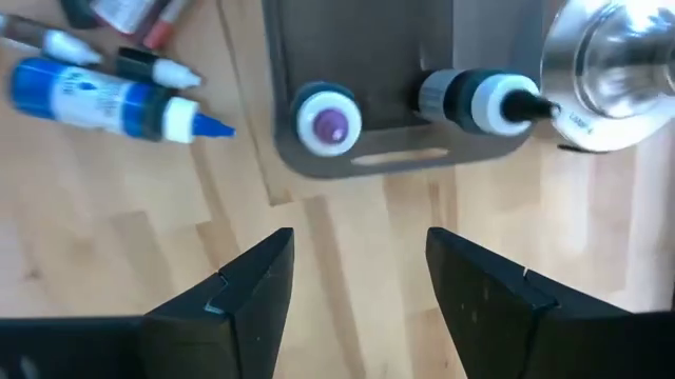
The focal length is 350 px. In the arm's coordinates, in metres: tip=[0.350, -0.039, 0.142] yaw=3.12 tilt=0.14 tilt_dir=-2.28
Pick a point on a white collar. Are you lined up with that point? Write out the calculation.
White collar: pixel (480, 102)
Spot straight below the gripper: (331, 163)
Offset right in the picture ≈ 0.064 m
Offset up in the picture ≈ 0.045 m
Picture right, in the arm's axes = (cos(yaw), sin(yaw)) = (cos(3.12), sin(3.12)) = (-1.000, 0.022)
Picture up, in the arm's axes = (-sin(yaw), cos(yaw)) = (-0.022, -1.000)
Move = offset right × picture right + offset up × picture up = 0.064 × (-1.000, 0.022) + 0.045 × (-0.022, -1.000) = (-0.065, -0.044) m
New position = tip + move = (0.350, -0.039) + (-0.065, -0.044) = (0.285, -0.083) m
Distance to move = √((-0.065)² + (-0.044)²) = 0.078 m
Lined up (within 0.02 m)? 0.078 ≥ 0.02, so no
